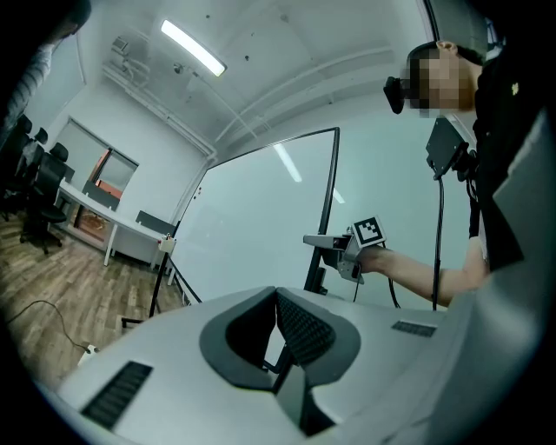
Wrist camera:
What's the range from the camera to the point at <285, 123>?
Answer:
About 2079 millimeters from the camera.
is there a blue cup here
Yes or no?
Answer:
no
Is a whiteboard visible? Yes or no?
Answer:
yes
